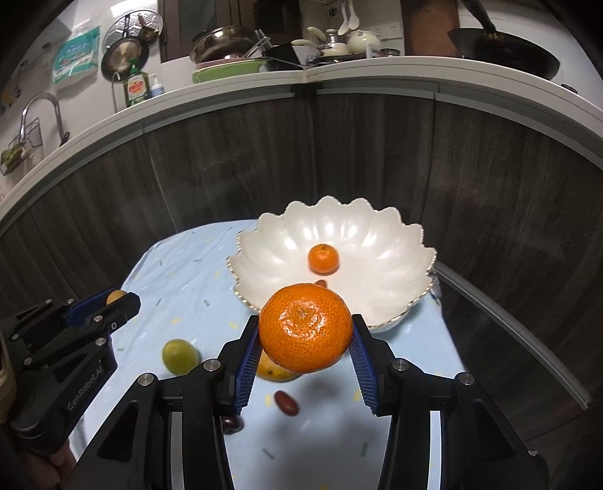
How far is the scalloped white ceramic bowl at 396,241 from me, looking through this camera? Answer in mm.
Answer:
355 mm
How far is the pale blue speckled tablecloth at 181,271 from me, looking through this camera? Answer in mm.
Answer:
398 mm
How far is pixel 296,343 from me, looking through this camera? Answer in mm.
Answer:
91 mm
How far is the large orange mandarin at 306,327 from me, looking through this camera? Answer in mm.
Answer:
94 mm
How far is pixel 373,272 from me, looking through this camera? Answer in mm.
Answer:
352 mm
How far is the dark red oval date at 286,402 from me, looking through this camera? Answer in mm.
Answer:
206 mm
